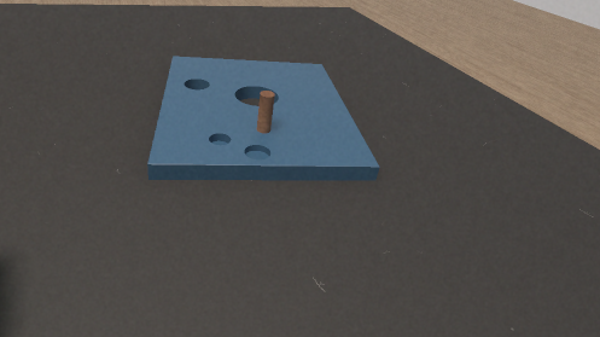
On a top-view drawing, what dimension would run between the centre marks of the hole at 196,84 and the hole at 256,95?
56 millimetres
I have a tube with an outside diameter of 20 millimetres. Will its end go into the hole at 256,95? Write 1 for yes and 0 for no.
1
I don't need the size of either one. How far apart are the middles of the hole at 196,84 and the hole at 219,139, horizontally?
93 millimetres
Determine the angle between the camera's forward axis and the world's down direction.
54 degrees
